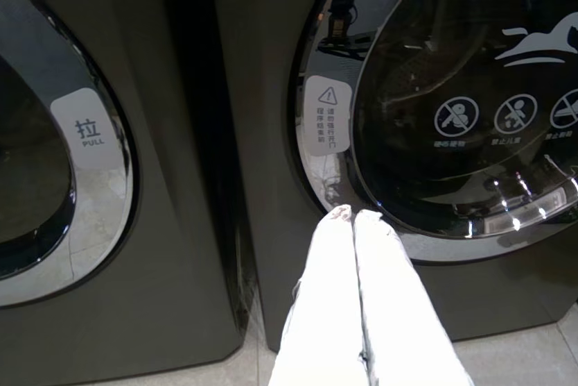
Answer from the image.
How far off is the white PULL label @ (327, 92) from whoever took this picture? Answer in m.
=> 0.494 metres
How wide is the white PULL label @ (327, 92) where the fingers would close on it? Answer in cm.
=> 5.3 centimetres
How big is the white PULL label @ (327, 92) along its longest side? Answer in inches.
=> 3.5 inches
